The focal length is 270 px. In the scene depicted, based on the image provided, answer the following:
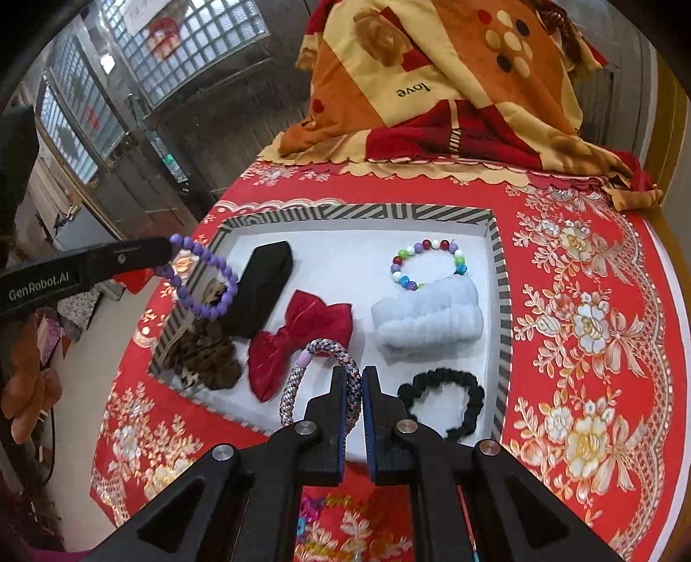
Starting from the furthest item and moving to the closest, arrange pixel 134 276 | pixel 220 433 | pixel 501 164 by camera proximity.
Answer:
pixel 134 276, pixel 501 164, pixel 220 433

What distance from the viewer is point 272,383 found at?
0.207 m

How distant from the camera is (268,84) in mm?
529

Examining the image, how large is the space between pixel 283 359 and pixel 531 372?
0.681 ft

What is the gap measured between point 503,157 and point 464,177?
85 mm

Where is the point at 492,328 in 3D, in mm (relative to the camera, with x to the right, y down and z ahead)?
(117, 18, 194)

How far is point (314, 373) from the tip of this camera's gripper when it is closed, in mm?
97

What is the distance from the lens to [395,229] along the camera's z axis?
27.6 cm

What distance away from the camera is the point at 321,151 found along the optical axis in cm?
40.6

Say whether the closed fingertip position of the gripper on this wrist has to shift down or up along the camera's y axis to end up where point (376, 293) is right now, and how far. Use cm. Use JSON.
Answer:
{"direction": "up", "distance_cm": 4.9}

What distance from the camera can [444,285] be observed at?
0.188 meters

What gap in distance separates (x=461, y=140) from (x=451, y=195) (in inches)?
4.53

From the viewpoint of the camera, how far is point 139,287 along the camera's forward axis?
190.9 centimetres

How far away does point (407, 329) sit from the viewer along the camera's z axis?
0.612 feet

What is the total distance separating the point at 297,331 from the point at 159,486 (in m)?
0.250

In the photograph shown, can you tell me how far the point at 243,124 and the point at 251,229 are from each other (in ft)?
2.090

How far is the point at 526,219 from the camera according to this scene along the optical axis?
249 millimetres

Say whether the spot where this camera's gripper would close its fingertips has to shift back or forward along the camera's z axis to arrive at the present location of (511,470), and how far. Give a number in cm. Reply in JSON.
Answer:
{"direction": "back", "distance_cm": 8.1}

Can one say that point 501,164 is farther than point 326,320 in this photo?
Yes

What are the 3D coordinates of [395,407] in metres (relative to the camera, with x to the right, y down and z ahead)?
(0.016, 0.035, 0.087)

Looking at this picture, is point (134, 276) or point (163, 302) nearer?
point (163, 302)

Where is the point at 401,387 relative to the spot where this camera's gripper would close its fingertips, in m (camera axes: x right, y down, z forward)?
(0.038, 0.023, 0.057)

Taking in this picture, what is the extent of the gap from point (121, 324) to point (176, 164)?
1.759 metres

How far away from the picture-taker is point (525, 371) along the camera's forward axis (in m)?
0.175

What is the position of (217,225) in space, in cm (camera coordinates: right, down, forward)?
(-21.8, -13.5, 39.3)

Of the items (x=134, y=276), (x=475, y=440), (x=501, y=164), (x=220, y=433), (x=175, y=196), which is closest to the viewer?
(x=475, y=440)

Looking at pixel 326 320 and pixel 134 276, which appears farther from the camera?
pixel 134 276
